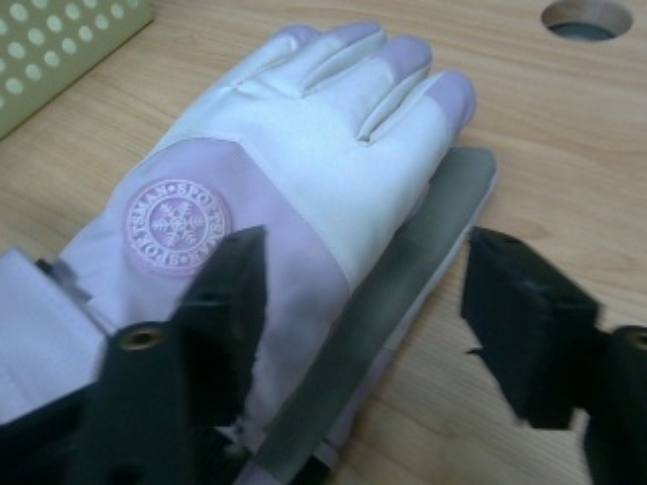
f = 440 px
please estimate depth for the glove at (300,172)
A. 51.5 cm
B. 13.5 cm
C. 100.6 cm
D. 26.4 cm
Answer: B
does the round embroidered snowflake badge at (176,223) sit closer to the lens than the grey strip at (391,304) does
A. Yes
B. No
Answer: A
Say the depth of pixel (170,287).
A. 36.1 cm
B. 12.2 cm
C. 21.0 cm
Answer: B
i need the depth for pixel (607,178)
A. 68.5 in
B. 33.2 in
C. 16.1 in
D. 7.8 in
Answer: D
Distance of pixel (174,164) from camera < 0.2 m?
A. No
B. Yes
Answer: B
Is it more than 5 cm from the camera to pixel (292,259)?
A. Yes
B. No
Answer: A
